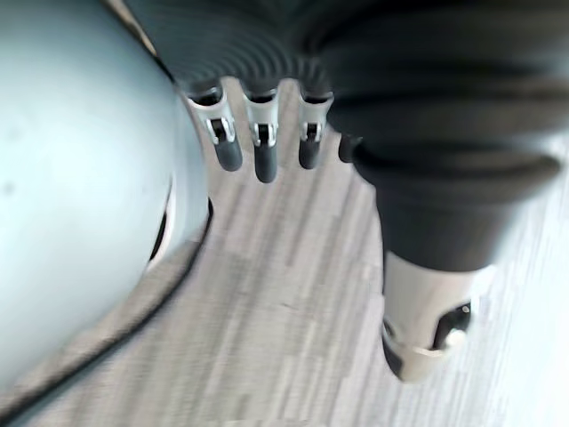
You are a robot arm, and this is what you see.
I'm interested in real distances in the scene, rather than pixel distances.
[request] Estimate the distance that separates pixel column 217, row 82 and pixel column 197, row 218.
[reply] ~2.8 in
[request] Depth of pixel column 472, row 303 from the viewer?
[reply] ~2.9 in
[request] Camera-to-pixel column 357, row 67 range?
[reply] ~2.4 in
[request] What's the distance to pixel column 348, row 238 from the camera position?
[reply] ~32.9 in
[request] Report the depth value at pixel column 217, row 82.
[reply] ~5.1 in
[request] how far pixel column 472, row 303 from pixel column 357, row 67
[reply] ~2.7 in
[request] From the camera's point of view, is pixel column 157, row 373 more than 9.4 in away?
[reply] yes
